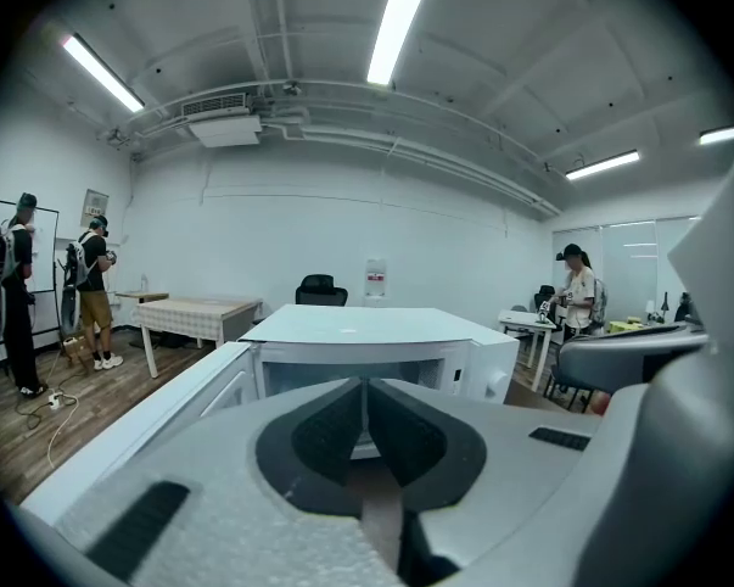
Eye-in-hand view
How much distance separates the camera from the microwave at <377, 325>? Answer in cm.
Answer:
34.0
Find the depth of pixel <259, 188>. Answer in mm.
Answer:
2063
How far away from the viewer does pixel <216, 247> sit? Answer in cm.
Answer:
202.0
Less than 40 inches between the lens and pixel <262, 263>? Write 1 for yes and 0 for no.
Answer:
0
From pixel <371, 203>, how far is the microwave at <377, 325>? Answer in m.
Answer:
2.414
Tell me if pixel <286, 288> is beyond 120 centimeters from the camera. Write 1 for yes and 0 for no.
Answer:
1
